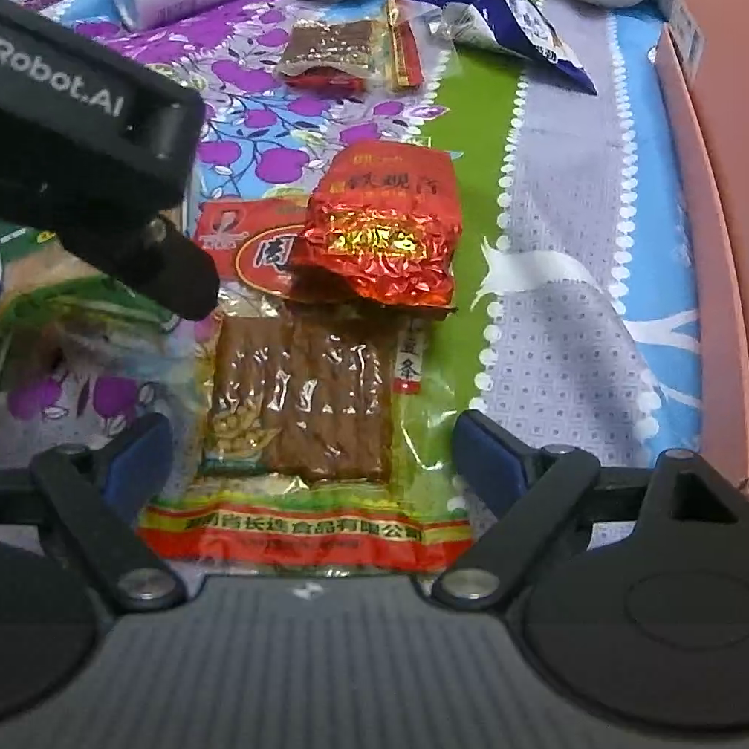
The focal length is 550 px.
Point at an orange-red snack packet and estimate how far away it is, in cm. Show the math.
Position in the image: (382, 214)
Opposite edges: (308, 202), (458, 238)
Apparent span = √((458 - 308)² + (238 - 202)²) = 154 px
True span ≈ 5.2 cm
Depth = focal length × true span / apparent span = 550 × 5.2 / 154 = 18.6 cm
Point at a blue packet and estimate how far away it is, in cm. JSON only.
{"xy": [485, 13], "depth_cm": 28.1}
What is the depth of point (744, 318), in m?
0.13
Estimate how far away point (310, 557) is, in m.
0.13
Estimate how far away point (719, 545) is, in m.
0.05
